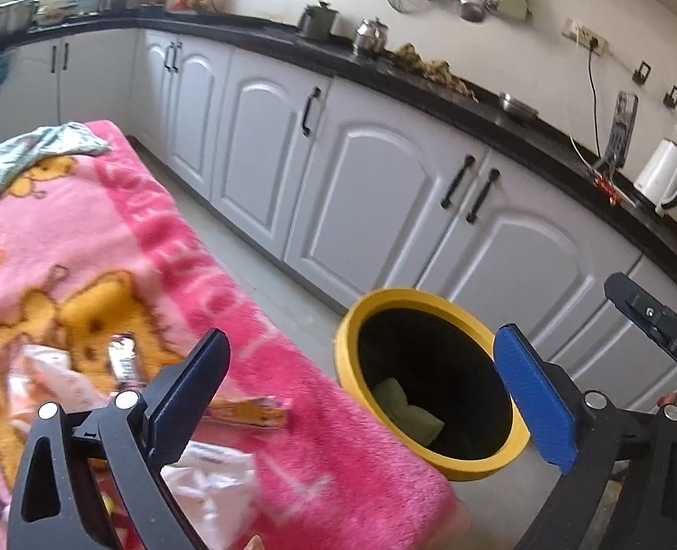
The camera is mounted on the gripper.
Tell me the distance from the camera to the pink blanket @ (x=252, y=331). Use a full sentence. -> The depth of the pink blanket @ (x=252, y=331) is 27.9 cm.
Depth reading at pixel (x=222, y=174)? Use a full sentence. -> Pixel (x=222, y=174) is at a depth of 104.7 cm.
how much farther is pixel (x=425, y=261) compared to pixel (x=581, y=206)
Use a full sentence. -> Behind pixel (x=581, y=206), at a greater camera distance, sits pixel (x=425, y=261), by 26.8 cm.
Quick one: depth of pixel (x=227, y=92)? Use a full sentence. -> The range from the camera to pixel (x=227, y=92) is 87.3 cm.
